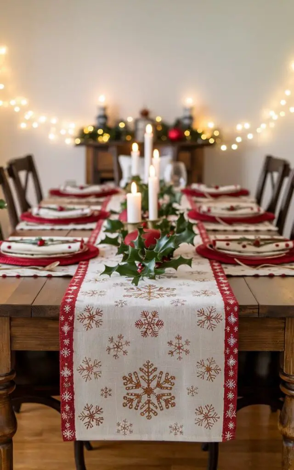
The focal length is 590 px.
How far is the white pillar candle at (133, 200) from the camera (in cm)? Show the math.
Opposite edges: (133, 181), (133, 223)
Real size ~ 11.1 cm
Size in the image = 223 - 181 = 42 px
Depth = focal length * real size / size in the image = 590 * 11.1 / 42 = 155.9 cm
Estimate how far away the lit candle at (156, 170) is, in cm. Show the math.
Opposite edges: (158, 150), (158, 191)
Real size ~ 14.6 cm
Size in the image = 191 - 150 = 41 px
Depth = focal length * real size / size in the image = 590 * 14.6 / 41 = 210.1 cm
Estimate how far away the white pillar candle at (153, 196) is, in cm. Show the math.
Opposite edges: (153, 166), (153, 221)
Real size ~ 15.5 cm
Size in the image = 221 - 166 = 55 px
Depth = focal length * real size / size in the image = 590 * 15.5 / 55 = 166.3 cm
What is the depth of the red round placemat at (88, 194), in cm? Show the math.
Opposite edges: (49, 193), (118, 192)
Real size ~ 35.1 cm
Size in the image = sqrt((118 - 49)**2 + (193 - 192)**2) = 69 px
Depth = focal length * real size / size in the image = 590 * 35.1 / 69 = 300.1 cm
